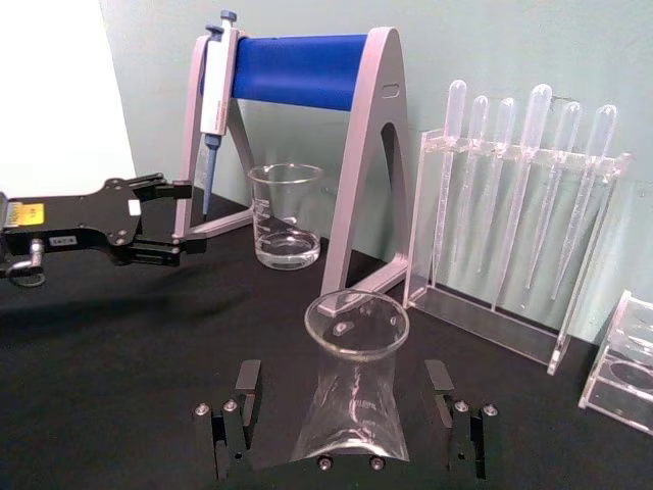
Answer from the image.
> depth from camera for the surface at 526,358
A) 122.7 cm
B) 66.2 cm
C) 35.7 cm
C
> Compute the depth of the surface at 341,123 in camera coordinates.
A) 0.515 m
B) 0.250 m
A
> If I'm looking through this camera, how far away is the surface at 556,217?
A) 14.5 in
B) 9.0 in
A
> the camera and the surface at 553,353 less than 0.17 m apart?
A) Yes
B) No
B
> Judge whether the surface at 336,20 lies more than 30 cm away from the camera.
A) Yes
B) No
A
